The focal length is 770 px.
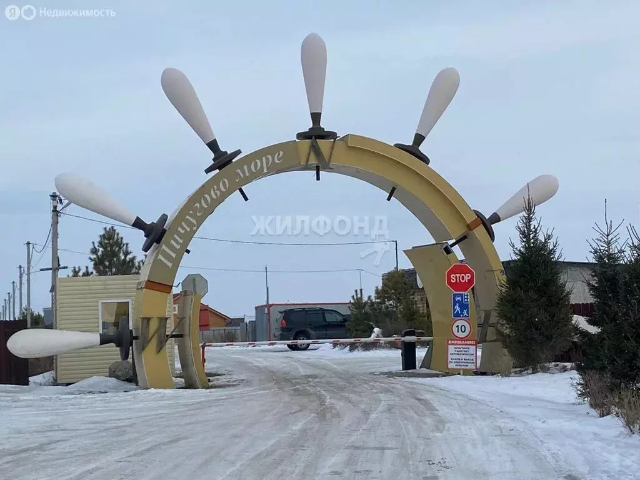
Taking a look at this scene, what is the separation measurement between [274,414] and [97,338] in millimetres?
4794

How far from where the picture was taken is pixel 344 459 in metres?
7.55

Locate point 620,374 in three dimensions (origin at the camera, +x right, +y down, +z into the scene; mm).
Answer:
(3841, 1722, 9789)

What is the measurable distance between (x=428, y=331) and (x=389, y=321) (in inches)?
110

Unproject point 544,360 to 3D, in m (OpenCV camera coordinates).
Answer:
(4.41, 2.36, 15.02)

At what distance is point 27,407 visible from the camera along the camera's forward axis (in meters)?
12.2

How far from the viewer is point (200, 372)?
51.9 feet

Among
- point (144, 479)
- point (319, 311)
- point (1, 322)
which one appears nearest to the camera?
point (144, 479)

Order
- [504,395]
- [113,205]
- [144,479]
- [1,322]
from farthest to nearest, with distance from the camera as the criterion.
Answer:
[1,322] → [113,205] → [504,395] → [144,479]

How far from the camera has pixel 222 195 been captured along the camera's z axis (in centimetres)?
1554

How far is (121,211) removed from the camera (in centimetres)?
1475

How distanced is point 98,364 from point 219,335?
30.2 meters

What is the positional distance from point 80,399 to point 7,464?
563 centimetres

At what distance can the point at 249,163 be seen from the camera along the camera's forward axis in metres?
15.7

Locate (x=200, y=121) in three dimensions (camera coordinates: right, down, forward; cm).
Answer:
(-239, -237, 1529)

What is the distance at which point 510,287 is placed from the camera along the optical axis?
15.4 meters

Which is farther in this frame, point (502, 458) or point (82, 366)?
point (82, 366)

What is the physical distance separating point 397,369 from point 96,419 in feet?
35.5

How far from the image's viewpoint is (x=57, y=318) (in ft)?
67.6

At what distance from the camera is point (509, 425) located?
9.27 meters

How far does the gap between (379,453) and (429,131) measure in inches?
407

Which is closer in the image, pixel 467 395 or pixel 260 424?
pixel 260 424

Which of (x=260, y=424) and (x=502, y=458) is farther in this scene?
(x=260, y=424)
